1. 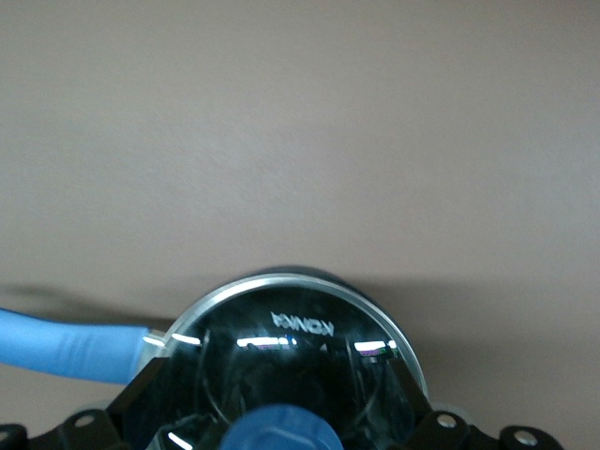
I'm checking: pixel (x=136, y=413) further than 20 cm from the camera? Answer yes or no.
no

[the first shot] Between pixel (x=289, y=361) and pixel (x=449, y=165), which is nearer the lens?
pixel (x=289, y=361)

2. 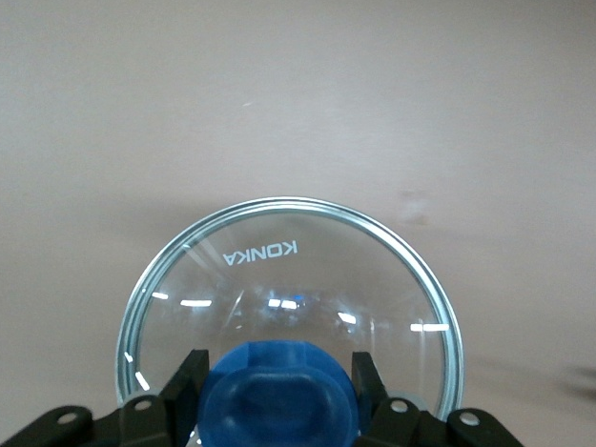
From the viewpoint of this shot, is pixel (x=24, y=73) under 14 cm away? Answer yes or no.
no

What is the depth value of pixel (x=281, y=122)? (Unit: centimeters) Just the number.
30.1

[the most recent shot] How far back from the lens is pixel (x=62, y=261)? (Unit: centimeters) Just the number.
32.1

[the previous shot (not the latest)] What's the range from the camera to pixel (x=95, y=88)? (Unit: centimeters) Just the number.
29.6

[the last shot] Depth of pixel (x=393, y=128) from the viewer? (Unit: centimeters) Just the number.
30.1

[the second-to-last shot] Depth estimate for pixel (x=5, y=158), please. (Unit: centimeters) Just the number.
30.0

